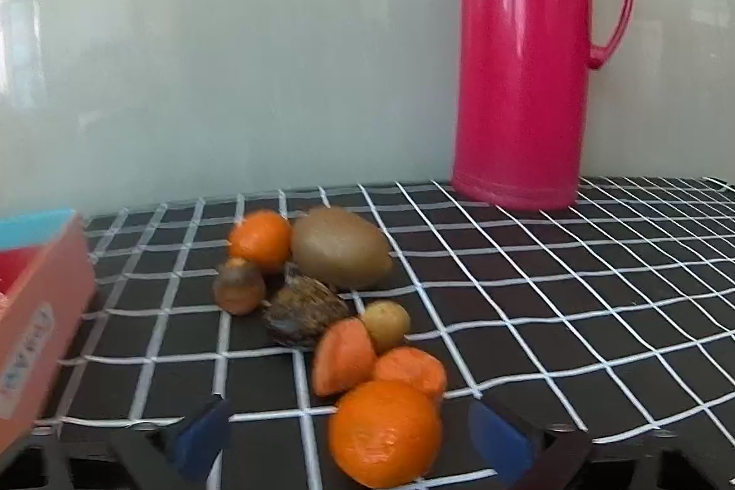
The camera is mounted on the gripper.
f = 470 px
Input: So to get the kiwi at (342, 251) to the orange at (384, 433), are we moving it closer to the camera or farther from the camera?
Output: Closer.
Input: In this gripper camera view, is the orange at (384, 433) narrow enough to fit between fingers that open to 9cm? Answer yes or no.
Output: Yes.
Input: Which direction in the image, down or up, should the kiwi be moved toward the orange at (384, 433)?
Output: Down.
